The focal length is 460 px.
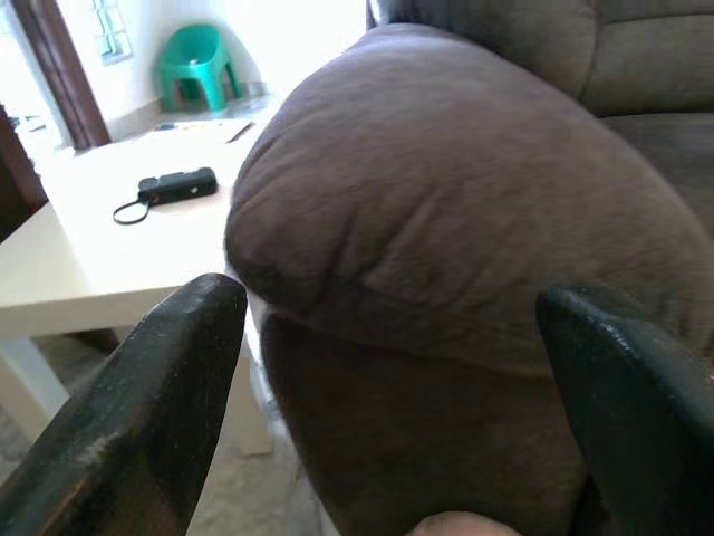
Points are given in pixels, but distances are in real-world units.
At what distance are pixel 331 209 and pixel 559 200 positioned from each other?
93 mm

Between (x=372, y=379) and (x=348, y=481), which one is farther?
(x=348, y=481)

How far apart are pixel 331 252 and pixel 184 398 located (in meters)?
0.121

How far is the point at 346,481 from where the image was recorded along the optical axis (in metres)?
0.346

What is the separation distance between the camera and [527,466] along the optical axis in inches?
11.98

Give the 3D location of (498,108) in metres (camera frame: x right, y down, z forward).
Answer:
(0.066, -0.073, 0.214)

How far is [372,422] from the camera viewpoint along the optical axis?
296 mm

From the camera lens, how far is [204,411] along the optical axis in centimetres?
7.5

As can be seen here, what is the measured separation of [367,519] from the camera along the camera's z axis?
0.372 meters

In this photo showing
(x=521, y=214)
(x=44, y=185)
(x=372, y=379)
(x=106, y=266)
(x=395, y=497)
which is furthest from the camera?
(x=44, y=185)

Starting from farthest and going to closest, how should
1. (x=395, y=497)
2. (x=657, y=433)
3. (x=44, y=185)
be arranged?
(x=44, y=185) → (x=395, y=497) → (x=657, y=433)

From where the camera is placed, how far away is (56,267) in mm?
561

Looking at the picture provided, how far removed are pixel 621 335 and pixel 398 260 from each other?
0.113m

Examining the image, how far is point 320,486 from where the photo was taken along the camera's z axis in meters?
0.363

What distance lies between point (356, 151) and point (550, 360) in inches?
4.87

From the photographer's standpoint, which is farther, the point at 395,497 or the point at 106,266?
the point at 106,266

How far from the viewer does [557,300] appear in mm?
90

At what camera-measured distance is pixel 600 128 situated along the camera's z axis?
0.775ft

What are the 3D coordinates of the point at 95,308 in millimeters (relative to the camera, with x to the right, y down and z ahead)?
(-303, 54, 515)

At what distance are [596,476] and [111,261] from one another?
602 millimetres

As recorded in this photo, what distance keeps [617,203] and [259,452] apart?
671mm

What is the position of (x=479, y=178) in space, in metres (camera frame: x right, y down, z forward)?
(0.049, -0.034, 0.182)

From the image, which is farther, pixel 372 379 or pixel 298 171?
pixel 372 379
